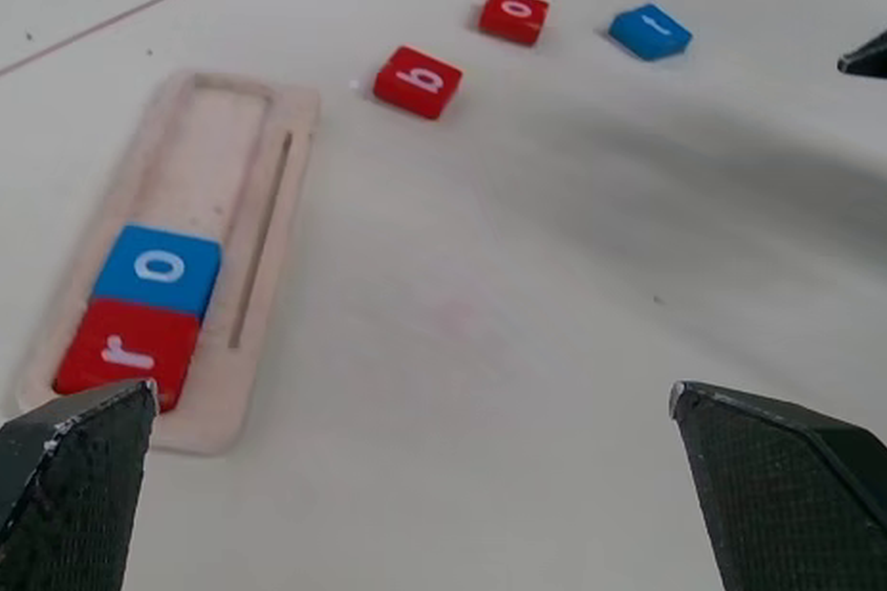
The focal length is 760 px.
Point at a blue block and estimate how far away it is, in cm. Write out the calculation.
Location: (652, 29)
Endpoints: (621, 13), (676, 55)
Span in the image = sqrt((676 - 621)**2 + (55 - 13)**2) = 69 px
Actual span ~ 3.3 cm
Distance = focal length * actual span / span in the image = 760 * 3.3 / 69 = 36.3 cm
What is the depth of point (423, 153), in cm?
27.8
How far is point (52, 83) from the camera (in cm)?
26.7
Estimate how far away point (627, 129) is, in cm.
31.5
